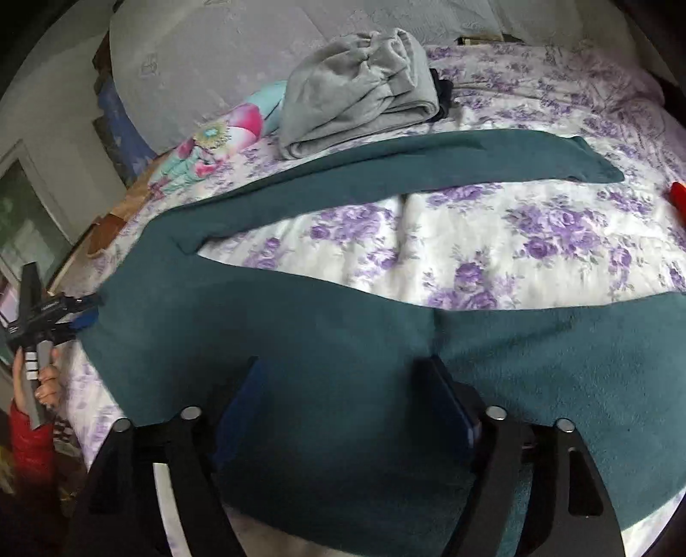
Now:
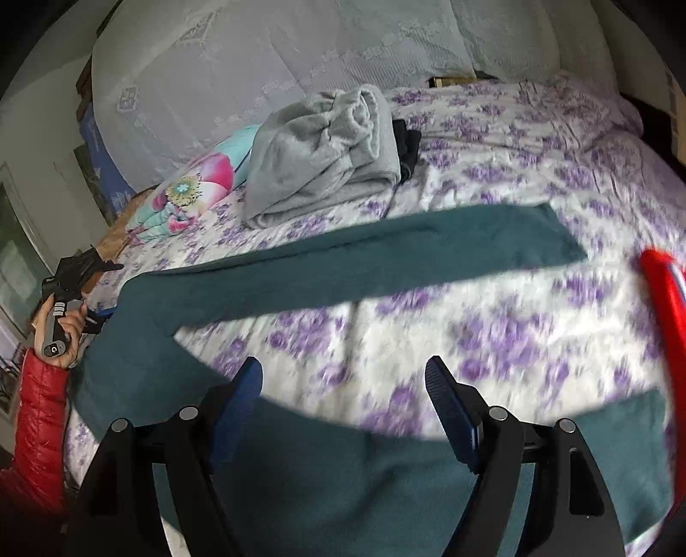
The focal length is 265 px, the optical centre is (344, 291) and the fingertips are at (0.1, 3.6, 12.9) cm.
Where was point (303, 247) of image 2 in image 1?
[344, 158]
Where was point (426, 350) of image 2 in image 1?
[486, 231]
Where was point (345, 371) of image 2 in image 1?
[398, 255]
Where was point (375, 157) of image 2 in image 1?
[414, 86]
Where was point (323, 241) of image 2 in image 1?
[367, 151]
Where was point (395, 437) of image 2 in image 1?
[470, 312]
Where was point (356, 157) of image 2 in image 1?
[395, 86]
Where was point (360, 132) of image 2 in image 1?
[399, 62]
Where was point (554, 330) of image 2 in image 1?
[608, 225]
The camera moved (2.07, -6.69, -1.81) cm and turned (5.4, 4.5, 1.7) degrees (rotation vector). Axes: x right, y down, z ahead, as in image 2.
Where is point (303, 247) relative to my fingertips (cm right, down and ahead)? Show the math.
Match in image 1: (344, 158)
Lens distortion: too large to triangulate
Estimated depth ≈ 28.3 cm
Right of the camera = (x - centre x) * depth / focal length = (303 - 344) * 28.3 / 265 = -4.4 cm
Down from the camera = (y - centre y) * depth / focal length = (247 - 291) * 28.3 / 265 = -4.7 cm
From the fingertips = (right, down, depth) - fingertips = (-4.4, -4.7, 28.3) - (0.1, 3.6, 12.9) = (-4.5, -8.3, 15.4) cm
Between the fingers? no
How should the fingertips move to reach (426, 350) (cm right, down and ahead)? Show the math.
Match in image 1: (486, 231)
Lens distortion: too large to triangulate
Estimated depth ≈ 17.4 cm
Right of the camera ≈ 5.7 cm
Down from the camera ≈ 4.1 cm
From the fingertips = (right, down, depth) - fingertips = (5.7, 4.1, 17.4) - (0.1, 3.6, 12.9) = (5.6, 0.5, 4.5) cm
Between the fingers? no
